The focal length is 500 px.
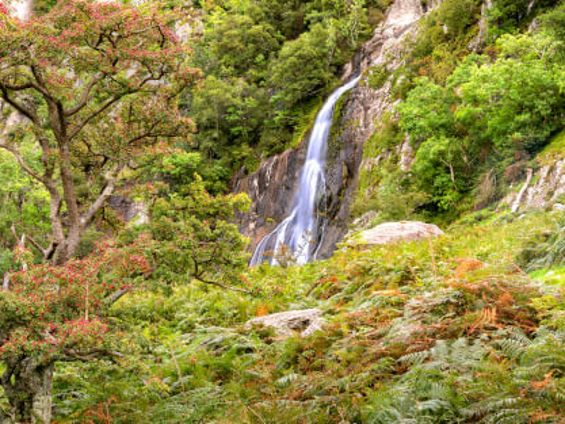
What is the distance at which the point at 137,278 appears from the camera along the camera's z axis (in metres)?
5.89

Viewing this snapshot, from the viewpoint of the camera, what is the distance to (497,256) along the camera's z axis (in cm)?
891

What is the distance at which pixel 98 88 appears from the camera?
744 centimetres

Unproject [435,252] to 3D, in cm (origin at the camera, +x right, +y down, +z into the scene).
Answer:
(266, 70, 911)

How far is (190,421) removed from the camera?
5300mm

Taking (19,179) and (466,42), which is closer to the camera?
(466,42)

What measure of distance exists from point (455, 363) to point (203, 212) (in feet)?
13.1

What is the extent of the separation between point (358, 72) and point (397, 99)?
21.8ft

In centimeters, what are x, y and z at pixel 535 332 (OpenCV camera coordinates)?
(237, 113, 503)

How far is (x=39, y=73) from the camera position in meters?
6.41

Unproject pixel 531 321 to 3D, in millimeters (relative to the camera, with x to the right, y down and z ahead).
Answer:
(2495, 1102, 5369)

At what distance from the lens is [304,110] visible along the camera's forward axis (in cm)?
3222

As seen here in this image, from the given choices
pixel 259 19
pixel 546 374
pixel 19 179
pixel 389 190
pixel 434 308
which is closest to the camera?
pixel 546 374

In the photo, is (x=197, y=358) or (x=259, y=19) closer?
(x=197, y=358)

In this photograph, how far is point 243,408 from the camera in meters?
4.73

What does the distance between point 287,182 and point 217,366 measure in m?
22.4

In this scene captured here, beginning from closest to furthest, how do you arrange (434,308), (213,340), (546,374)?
(546,374), (434,308), (213,340)

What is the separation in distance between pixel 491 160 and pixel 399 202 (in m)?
3.51

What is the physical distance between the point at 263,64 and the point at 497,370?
35805 millimetres

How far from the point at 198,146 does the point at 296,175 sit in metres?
10.8

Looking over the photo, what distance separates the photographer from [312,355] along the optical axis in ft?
20.3

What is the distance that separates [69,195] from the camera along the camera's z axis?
21.2ft
